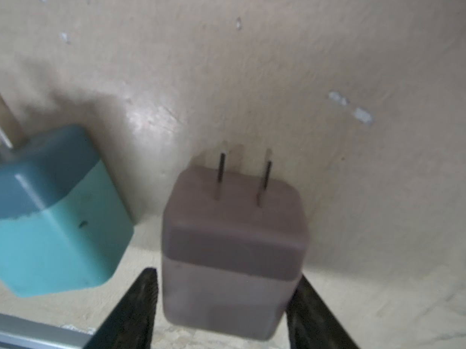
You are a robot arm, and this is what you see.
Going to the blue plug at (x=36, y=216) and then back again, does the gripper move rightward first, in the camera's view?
no
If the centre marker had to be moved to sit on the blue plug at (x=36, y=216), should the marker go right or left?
left
